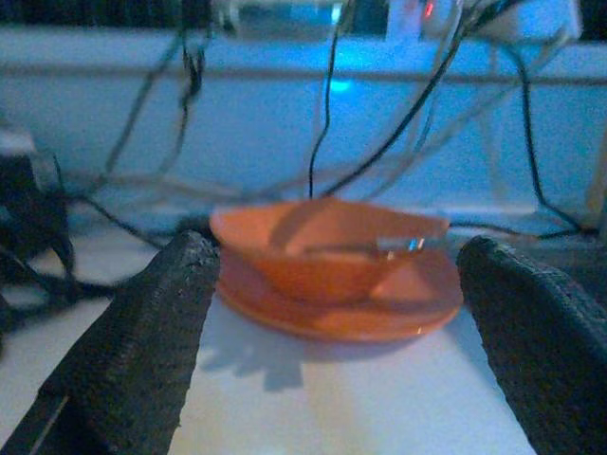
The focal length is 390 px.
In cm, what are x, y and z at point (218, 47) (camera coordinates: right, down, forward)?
(-9.7, -20.1, 42.0)

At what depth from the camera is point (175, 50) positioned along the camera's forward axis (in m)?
0.42

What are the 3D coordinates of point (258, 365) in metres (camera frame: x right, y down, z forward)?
(-0.030, 0.086, 0.243)

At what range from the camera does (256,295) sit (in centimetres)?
30.3

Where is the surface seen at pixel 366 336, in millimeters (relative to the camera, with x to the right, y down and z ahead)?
(38, 67, 243)

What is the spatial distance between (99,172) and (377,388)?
41.2cm

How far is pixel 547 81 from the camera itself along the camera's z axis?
0.45 metres

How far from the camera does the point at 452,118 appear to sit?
0.46m

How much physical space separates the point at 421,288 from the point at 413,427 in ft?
0.50

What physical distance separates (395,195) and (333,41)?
0.20 meters

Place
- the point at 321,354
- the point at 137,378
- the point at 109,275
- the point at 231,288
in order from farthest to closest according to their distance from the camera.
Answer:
the point at 109,275, the point at 231,288, the point at 321,354, the point at 137,378

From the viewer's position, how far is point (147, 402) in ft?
0.21

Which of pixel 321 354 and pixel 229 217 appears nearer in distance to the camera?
pixel 321 354

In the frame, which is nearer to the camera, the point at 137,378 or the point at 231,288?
the point at 137,378

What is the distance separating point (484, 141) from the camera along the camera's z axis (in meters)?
0.47

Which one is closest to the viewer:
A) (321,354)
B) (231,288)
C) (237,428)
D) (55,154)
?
(237,428)

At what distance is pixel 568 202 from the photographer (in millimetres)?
500

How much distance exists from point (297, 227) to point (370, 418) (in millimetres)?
227

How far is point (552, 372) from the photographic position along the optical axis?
0.07 meters

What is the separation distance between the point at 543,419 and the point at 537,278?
0.03 m

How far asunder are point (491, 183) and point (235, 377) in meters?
0.41

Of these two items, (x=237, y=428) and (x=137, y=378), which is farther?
(x=237, y=428)

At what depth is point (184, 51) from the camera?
415mm
